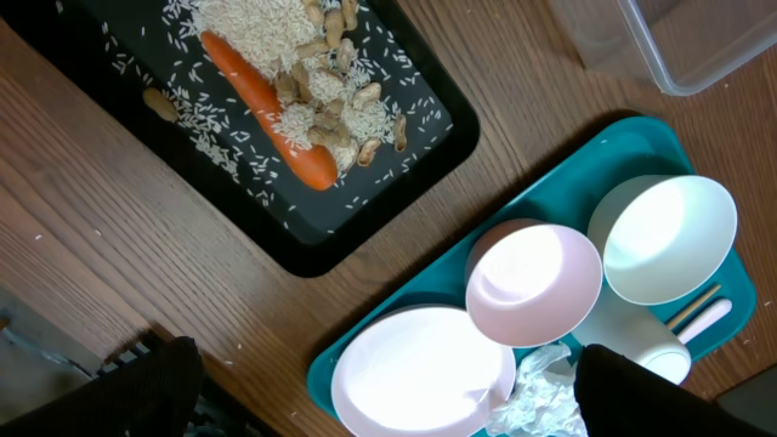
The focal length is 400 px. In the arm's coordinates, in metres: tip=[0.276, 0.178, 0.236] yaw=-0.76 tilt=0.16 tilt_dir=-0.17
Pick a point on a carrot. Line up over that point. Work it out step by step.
Carrot: at (311, 163)
Spot straight below the gripper: (349, 156)
Error right in the picture: about -0.029 m
Error up in the picture: about 0.000 m
Picture right, in the arm's axes = (cos(yaw), sin(yaw)) = (cos(-0.76), sin(-0.76)) = (0.725, -0.689)
Picture up, in the arm's axes = (-sin(yaw), cos(yaw)) = (0.689, 0.725)
Move = error right * picture right + error up * picture up = -0.029 * (0.725, -0.689) + 0.000 * (0.689, 0.725) = (-0.021, 0.020) m
Goal = tip + move = (0.276, 0.178) + (-0.021, 0.020) = (0.255, 0.198) m
Distance to move = sqrt((-0.021)^2 + 0.020^2) = 0.029 m
Lined up before the move (within 0.02 m)? 0.029 >= 0.02, so no
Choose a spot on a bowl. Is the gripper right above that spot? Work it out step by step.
Bowl: at (532, 261)
Spot straight below the gripper: (349, 156)
Error right in the picture: about 0.169 m
Error up in the picture: about -0.103 m
Picture right, in the arm's axes = (cos(yaw), sin(yaw)) = (cos(-0.76), sin(-0.76)) = (0.725, -0.689)
Picture up, in the arm's axes = (-sin(yaw), cos(yaw)) = (0.689, 0.725)
Move = error right * picture right + error up * picture up = 0.169 * (0.725, -0.689) + (-0.103) * (0.689, 0.725) = (0.052, -0.191) m
Goal = tip + move = (0.276, 0.178) + (0.052, -0.191) = (0.328, -0.013) m
Distance to move = sqrt(0.052^2 + (-0.191)^2) = 0.198 m
Lined up (within 0.02 m)? 0.198 >= 0.02, so no
